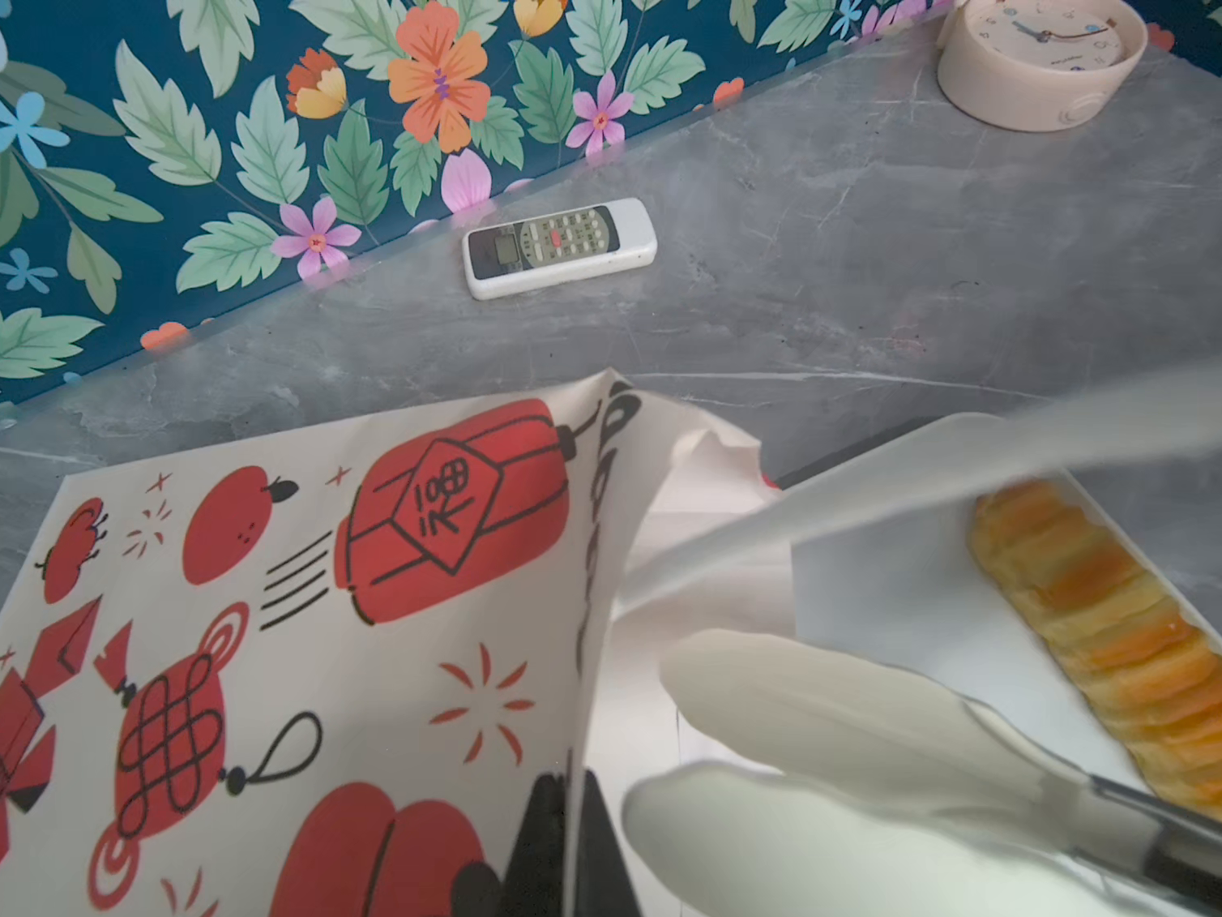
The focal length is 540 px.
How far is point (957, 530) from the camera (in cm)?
28.6
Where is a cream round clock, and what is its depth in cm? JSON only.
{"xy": [1035, 58], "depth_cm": 40.4}
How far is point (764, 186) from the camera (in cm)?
41.0
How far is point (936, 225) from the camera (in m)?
0.382
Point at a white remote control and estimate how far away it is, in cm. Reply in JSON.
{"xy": [576, 245], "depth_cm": 37.4}
